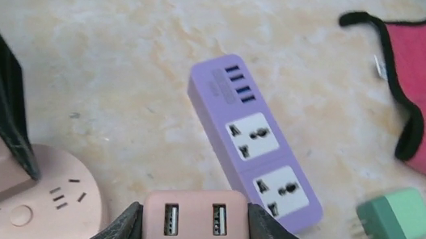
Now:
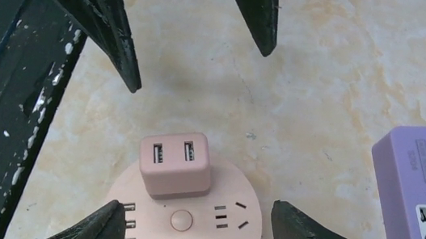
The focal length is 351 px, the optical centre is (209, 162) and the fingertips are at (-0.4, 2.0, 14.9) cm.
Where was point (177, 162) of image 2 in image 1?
out of view
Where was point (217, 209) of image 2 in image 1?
[53, 192]
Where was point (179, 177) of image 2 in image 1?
out of view
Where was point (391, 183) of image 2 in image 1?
[204, 113]
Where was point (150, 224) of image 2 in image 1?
out of view
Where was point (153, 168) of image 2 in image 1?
out of view
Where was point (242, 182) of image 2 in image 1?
[69, 160]
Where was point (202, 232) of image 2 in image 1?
[44, 219]
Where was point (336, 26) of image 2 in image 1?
out of view
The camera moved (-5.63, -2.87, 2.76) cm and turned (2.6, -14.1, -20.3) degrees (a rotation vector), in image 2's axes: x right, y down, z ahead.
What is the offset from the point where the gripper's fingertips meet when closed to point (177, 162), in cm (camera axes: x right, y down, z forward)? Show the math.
Match in image 1: out of view, so can't triangulate
Depth ≈ 19.9 cm
Right of the camera = (x − centre x) × depth ÷ focal length = (177 − 209) × 19.9 ÷ 351 = -1.8 cm
Down from the camera = (y − centre y) × depth ÷ focal length = (162 − 162) × 19.9 ÷ 351 = 0.0 cm
From the fingertips = (right, down, depth) − fingertips = (-1.8, 0.0, 19.9) − (-0.4, 2.0, 14.9) = (-1.4, -2.0, 5.0) cm
Between the fingers? no
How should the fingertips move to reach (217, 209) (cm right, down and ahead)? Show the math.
Match in image 1: (53, 192)
Lens distortion: small
Corrected for the turn = (53, 192) rotated by (-2.6, 14.1, 20.3) degrees = (143, 167)
Shift in x = 143 − 217 = -74 px
Pixels from centre = 143 − 209 = -66 px
Depth = (focal length × move right − pixels from centre × move ahead) ÷ shift = (351 × (-5.63) − (-66) × 2.76) ÷ (-74) = (-1976.13 − (-182.16)) ÷ (-74) = -1793.97 ÷ (-74) = 24.2 cm
Right of the camera = (x − centre x) × depth ÷ focal length = (217 − 209) × 24.2 ÷ 351 = 0.6 cm
Down from the camera = (y − centre y) × depth ÷ focal length = (209 − 162) × 24.2 ÷ 351 = 3.2 cm
From the fingertips = (right, down, depth) − fingertips = (0.6, 3.2, 24.2) − (-0.4, 2.0, 14.9) = (1.0, 1.2, 9.3) cm
Between the fingers? no
